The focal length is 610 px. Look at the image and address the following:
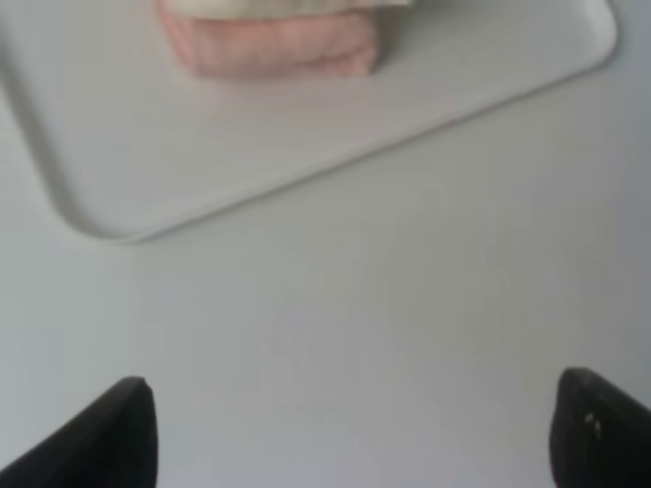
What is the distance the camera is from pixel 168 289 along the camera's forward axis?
13.33 inches

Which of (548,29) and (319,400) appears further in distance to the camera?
(548,29)

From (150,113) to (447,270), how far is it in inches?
7.72

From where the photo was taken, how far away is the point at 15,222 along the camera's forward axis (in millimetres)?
335

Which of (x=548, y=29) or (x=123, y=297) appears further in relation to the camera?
(x=548, y=29)

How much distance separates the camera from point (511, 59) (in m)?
0.404

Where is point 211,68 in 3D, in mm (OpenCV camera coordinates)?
(-68, -101, 350)

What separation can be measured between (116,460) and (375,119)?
30.6 cm

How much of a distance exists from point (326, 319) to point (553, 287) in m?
0.141

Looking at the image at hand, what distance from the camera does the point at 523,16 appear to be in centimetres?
41.2

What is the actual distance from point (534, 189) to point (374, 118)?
0.359ft

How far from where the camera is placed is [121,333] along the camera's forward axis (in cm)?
33.0

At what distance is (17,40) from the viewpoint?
35.6cm

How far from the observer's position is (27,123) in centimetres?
34.6

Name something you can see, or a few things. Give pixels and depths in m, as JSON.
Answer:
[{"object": "tray", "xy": [254, 141], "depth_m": 0.364}]

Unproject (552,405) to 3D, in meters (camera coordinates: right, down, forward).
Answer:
(0.127, 0.091, 0.358)

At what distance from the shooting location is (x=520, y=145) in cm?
39.3
